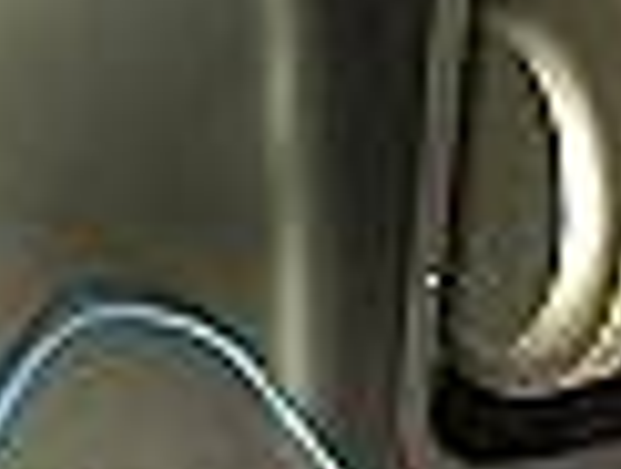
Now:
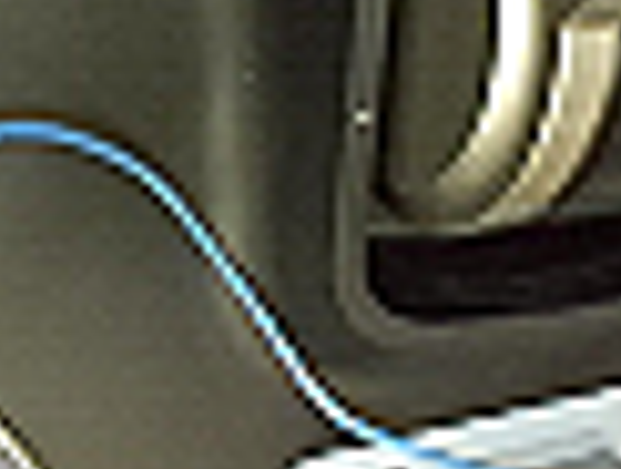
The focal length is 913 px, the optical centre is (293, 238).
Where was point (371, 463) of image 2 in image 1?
out of view
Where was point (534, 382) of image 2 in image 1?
out of view
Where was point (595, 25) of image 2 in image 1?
out of view
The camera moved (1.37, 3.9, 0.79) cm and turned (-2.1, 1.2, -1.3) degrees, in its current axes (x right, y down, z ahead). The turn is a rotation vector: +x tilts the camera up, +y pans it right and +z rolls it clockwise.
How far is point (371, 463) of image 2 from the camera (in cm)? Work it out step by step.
Same point in image 1: out of view, so can't triangulate
Estimated depth: about 33.5 cm
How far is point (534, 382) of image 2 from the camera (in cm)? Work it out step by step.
Same point in image 1: out of view, so can't triangulate
Estimated depth: about 36.4 cm
